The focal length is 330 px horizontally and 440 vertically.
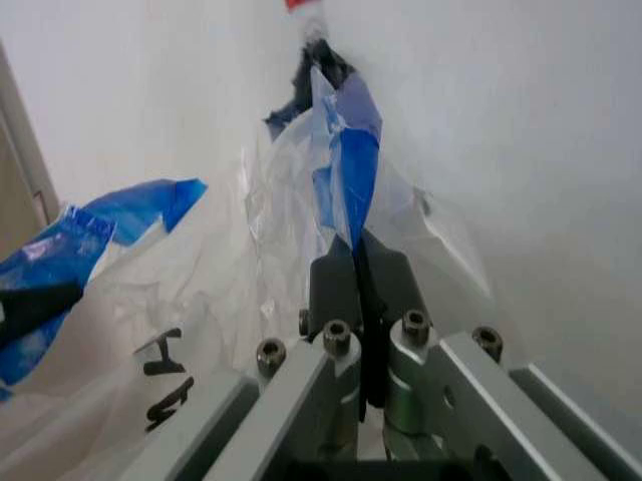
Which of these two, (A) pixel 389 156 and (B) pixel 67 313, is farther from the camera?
(A) pixel 389 156

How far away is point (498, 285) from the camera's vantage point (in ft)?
1.301

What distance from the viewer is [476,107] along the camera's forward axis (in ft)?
1.206

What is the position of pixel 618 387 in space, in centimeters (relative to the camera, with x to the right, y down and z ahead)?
(34.2, 12.2, 36.6)

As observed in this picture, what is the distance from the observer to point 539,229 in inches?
14.44

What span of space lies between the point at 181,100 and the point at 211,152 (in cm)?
8.9

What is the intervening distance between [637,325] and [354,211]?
40.0 centimetres

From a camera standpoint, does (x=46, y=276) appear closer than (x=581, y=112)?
Yes

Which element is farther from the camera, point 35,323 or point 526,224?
point 526,224

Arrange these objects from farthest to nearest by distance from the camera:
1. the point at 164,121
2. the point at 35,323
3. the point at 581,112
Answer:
the point at 164,121, the point at 581,112, the point at 35,323

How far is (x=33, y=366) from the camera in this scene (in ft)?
0.642

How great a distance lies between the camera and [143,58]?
58.5 cm

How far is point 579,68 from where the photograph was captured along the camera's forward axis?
1.050ft

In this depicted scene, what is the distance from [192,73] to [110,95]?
0.767ft

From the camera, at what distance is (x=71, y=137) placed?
0.749 m

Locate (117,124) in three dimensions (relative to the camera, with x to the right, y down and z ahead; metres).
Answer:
(-0.410, -0.184, 0.661)

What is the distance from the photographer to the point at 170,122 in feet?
1.947

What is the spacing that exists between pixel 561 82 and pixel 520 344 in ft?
0.754

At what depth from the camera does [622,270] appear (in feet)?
1.117

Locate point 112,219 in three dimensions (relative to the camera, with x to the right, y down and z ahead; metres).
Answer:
(-0.147, -0.013, 0.231)

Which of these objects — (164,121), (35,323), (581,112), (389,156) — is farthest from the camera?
(164,121)

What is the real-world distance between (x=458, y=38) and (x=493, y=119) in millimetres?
78

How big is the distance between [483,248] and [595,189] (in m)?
0.116
